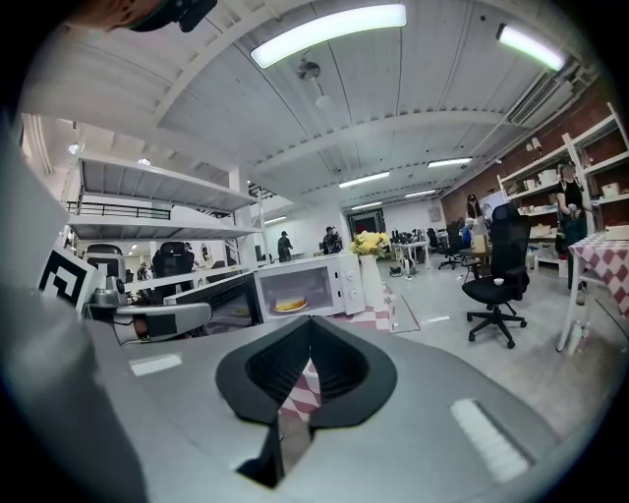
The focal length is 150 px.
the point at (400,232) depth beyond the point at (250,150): 2.18 m
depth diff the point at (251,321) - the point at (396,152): -2.31 m
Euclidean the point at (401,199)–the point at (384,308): 4.93 m
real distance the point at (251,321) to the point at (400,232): 4.99 m
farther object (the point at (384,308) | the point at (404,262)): the point at (404,262)
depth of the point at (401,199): 4.39 m
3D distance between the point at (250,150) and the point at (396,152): 3.04 m
